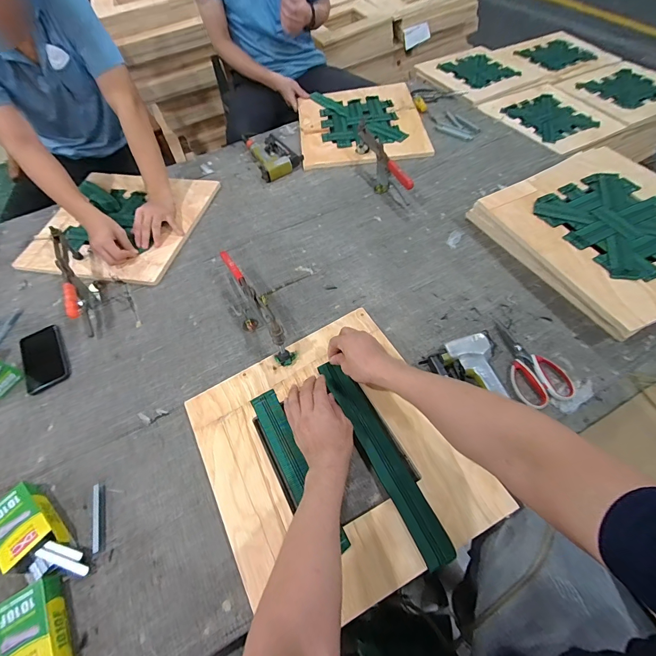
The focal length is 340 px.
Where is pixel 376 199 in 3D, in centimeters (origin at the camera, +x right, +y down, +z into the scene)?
(13.8, -36.4, 96.8)

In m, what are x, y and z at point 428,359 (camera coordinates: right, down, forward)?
(0.187, 0.059, 0.638)

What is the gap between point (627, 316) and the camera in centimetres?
61.7

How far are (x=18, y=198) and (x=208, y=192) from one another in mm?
664

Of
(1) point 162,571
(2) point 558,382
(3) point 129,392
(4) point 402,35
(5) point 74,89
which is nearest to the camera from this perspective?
(1) point 162,571

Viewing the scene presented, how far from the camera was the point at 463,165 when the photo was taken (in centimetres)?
100.7

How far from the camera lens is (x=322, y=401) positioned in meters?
0.556

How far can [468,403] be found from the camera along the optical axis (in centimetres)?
44.2

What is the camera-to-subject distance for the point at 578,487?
0.317 metres

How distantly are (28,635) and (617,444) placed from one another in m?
1.405

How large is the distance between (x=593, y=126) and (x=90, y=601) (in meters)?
2.001

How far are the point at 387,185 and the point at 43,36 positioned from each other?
3.031 ft

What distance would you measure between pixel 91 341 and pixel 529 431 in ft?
2.746

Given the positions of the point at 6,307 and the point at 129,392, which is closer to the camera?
the point at 129,392

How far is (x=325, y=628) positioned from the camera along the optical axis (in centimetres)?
33.6

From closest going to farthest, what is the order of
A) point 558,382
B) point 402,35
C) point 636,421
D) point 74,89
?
1. point 558,382
2. point 74,89
3. point 636,421
4. point 402,35

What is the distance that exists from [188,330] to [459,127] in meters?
1.043

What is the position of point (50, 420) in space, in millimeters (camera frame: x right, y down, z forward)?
(-534, 178, 659)

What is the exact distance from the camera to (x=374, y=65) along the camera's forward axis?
1982mm

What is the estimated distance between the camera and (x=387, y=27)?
6.038ft

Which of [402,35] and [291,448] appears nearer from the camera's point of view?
[291,448]

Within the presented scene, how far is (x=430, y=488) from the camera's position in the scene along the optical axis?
0.535 meters

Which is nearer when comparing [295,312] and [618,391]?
[295,312]
